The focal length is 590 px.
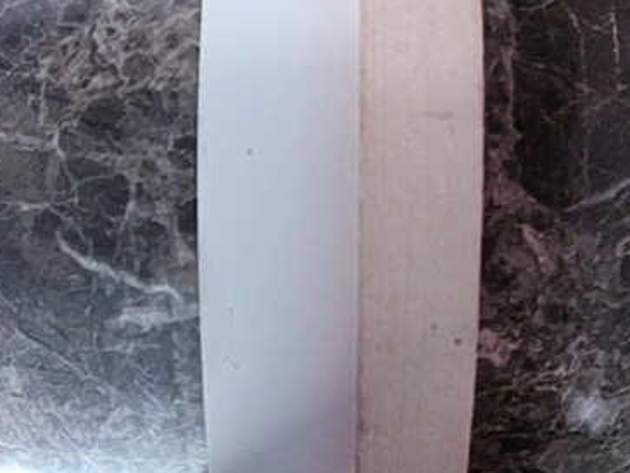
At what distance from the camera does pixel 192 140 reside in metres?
0.097

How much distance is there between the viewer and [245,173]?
77 mm

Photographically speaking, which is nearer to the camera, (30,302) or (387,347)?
(387,347)

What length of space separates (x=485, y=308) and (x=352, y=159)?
0.036 meters

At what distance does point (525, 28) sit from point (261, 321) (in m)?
0.062

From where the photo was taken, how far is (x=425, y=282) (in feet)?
0.243

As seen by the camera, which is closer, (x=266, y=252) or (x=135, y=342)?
(x=266, y=252)

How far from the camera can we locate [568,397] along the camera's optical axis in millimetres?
92

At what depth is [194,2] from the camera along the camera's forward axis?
0.310 feet

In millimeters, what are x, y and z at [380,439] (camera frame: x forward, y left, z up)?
(77, -9, -28)

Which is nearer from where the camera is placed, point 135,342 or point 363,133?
point 363,133

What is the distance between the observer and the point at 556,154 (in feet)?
0.291

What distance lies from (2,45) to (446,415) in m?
0.102

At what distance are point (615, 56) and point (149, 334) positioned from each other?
0.304 feet

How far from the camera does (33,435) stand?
0.350ft

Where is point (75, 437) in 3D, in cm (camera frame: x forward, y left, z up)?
(10.5, 4.7, -3.9)

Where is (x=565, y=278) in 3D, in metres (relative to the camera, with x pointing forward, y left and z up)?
(0.090, -0.041, -0.007)

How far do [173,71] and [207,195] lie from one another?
0.099 feet

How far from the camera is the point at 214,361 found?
8.1 cm

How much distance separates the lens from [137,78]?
0.318 feet

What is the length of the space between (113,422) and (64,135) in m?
0.054
